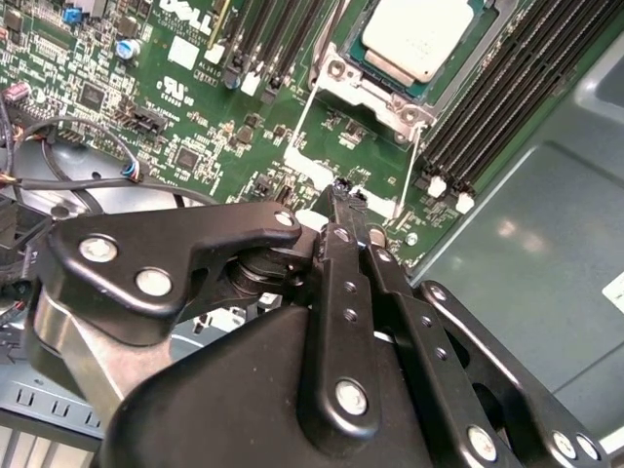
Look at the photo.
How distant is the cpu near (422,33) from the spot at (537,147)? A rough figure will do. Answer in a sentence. Measured in 3D, the distance from the spot at (537,147) to the cpu near (422,33) is 9 centimeters.
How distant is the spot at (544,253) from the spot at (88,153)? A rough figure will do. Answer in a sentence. Measured in 3D, the distance from the spot at (88,153) to the spot at (544,253) is 26 centimeters.
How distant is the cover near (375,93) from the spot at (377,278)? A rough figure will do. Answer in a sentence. Measured in 3D, the distance from the spot at (377,278) to the cover near (375,93) is 12 centimeters.
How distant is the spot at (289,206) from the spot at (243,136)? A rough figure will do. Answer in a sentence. Measured in 3D, the distance from the spot at (243,136) to the spot at (289,206) is 5 centimeters.
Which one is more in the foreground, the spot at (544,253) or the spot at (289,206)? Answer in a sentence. Of the spot at (544,253) and the spot at (289,206), the shallower in depth is the spot at (544,253).
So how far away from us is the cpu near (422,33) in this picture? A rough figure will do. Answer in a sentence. The picture puts the cpu near (422,33) at a depth of 18 centimeters.
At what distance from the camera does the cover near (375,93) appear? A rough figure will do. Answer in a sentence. The cover near (375,93) lies at roughly 20 centimeters from the camera.
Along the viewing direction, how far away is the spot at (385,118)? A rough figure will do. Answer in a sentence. From the lens, the spot at (385,118) is about 20 centimeters away.
